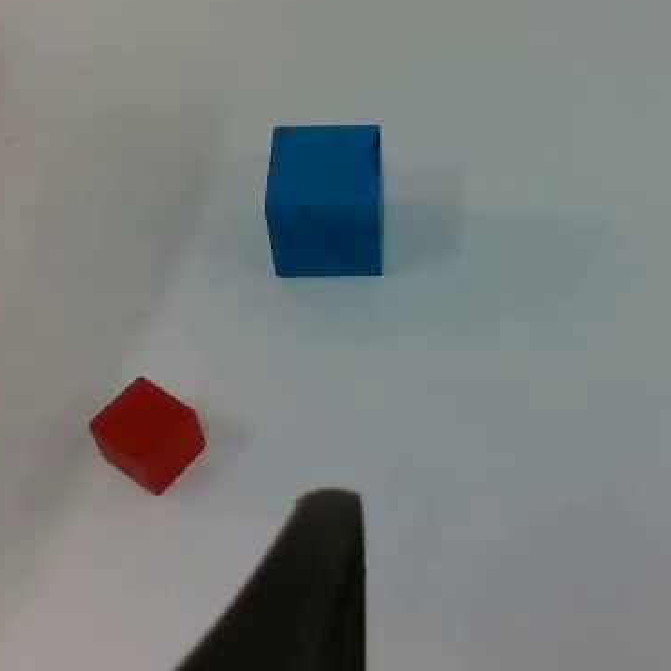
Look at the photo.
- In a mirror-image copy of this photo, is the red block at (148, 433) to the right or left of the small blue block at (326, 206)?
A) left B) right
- B) right
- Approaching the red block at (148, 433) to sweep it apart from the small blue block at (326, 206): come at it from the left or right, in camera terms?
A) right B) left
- A) right
